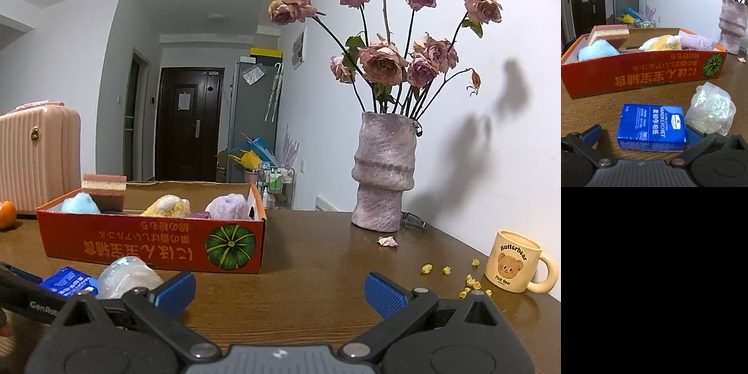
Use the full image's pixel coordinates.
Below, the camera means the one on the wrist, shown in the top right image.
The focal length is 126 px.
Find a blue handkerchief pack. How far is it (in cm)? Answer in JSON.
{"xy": [652, 127], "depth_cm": 12.8}
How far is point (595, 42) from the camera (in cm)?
18.6
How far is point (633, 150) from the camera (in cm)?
13.6
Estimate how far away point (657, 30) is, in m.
0.372
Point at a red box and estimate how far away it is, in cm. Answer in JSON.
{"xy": [642, 73], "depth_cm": 20.3}
